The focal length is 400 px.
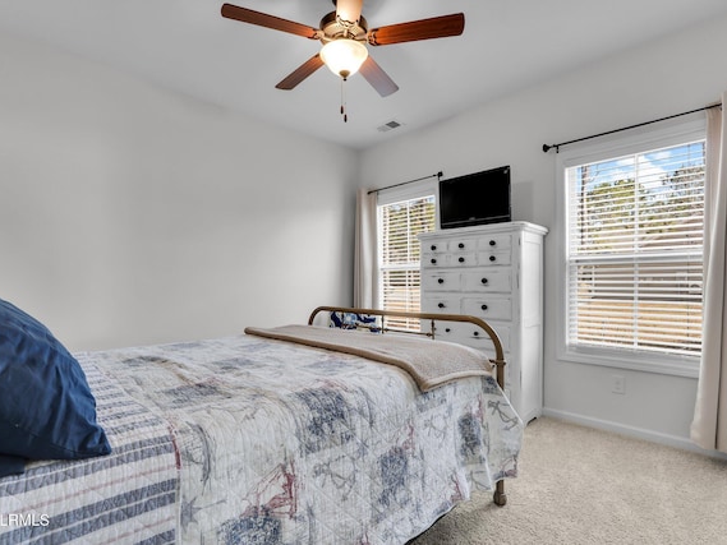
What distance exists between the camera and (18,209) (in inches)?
102

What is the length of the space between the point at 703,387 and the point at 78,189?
4.31m

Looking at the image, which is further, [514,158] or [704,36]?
[514,158]

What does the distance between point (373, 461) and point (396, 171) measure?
141 inches

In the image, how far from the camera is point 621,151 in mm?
2870

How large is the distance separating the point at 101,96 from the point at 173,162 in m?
0.65

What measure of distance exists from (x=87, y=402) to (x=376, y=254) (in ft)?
12.5

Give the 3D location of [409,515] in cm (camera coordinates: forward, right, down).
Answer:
(142, 16, 87)

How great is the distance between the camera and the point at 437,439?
157 cm

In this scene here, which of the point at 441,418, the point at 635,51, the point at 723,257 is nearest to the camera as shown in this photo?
the point at 441,418

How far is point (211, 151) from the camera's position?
3.56 metres

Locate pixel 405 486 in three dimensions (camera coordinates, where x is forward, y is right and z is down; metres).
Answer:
(1.42, 0.15, 0.77)

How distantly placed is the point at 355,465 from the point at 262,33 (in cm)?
260

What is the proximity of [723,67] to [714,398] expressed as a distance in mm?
2020

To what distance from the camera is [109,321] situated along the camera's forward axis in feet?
9.70

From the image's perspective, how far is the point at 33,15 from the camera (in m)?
2.39

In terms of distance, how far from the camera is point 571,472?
7.43ft

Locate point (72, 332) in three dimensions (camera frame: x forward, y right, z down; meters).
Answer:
(2.80, -2.08, 0.43)

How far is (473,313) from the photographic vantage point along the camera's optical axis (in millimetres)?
3179

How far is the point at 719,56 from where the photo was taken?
2.50 meters

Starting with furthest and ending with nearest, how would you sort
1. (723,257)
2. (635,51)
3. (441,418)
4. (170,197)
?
1. (170,197)
2. (635,51)
3. (723,257)
4. (441,418)

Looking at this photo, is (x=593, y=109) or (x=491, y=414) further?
(x=593, y=109)

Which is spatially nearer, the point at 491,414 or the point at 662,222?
the point at 491,414
